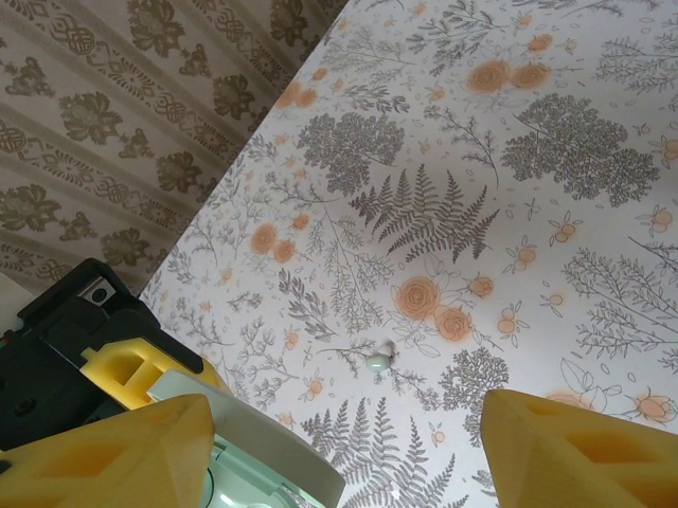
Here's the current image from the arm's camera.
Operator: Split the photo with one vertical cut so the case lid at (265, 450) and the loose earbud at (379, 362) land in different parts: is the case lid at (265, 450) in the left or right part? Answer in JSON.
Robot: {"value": "left"}
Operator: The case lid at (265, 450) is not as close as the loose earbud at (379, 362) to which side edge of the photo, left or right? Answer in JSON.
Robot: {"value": "right"}
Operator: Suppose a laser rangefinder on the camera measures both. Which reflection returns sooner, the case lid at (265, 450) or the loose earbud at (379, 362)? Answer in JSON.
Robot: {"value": "the case lid"}
